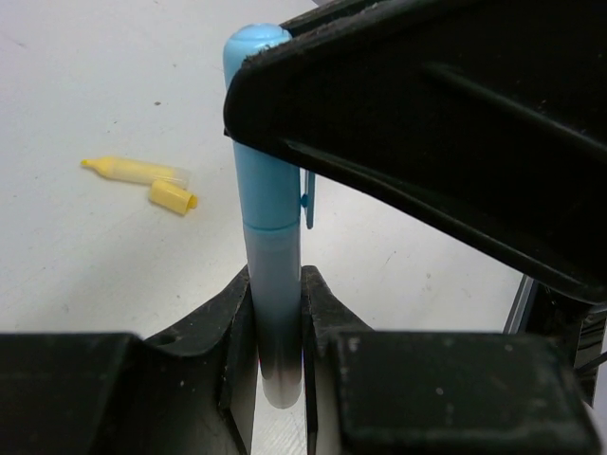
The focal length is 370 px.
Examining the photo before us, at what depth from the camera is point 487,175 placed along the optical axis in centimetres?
6.9

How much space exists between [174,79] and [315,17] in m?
0.439

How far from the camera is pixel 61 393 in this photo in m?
0.031

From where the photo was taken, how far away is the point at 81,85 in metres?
0.415

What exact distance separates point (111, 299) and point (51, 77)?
0.272 metres

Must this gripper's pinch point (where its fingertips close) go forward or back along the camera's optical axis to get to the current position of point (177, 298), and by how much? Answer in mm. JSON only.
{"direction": "forward", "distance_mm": 187}

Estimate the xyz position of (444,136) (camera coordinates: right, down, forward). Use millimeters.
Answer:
(26, -17, 65)

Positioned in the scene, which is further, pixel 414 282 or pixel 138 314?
pixel 414 282

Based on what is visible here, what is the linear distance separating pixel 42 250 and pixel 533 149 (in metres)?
0.368

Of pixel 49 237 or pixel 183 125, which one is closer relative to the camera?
pixel 49 237

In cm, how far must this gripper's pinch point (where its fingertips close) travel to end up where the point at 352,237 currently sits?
28.8

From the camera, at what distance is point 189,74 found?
47.5cm

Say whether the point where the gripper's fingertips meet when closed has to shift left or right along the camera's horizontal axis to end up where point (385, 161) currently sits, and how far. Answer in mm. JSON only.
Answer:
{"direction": "right", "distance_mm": 22}

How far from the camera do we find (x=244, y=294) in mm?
107

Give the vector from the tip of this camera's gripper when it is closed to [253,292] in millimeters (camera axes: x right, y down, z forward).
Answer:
(-7, 0, -45)

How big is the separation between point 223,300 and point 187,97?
41.4cm

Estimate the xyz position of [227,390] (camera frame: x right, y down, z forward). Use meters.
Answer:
(-0.013, 0.029, 0.067)

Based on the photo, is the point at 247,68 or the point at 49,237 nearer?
the point at 247,68

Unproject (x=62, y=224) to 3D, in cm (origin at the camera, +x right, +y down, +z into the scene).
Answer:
(-21.4, -0.6, 33.7)

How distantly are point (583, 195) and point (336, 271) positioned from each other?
33.6cm

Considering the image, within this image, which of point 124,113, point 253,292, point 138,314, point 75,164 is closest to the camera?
point 253,292

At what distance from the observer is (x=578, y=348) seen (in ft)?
1.473

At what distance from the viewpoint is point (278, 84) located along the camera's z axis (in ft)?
0.206

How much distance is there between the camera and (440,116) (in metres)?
0.064

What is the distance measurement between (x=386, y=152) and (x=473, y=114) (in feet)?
0.051

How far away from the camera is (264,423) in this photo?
309 mm

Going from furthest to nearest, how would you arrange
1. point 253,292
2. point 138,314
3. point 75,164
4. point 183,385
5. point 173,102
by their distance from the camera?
1. point 173,102
2. point 75,164
3. point 138,314
4. point 253,292
5. point 183,385
